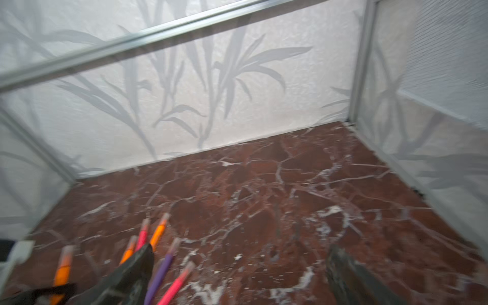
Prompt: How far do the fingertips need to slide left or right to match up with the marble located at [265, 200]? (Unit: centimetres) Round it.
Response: Something like 8 centimetres right.

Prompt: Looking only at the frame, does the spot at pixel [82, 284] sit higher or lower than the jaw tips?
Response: The spot at pixel [82, 284] is lower in the frame.

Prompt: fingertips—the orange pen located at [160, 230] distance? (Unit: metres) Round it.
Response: Distance is 0.42 metres.

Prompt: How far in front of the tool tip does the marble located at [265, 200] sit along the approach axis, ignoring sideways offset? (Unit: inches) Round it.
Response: Close to 11 inches.

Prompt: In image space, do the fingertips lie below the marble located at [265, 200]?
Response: Yes.

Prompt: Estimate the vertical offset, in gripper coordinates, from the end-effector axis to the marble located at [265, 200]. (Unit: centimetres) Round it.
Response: Move the gripper 22 centimetres down.

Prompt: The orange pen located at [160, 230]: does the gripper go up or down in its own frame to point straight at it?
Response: It's down.

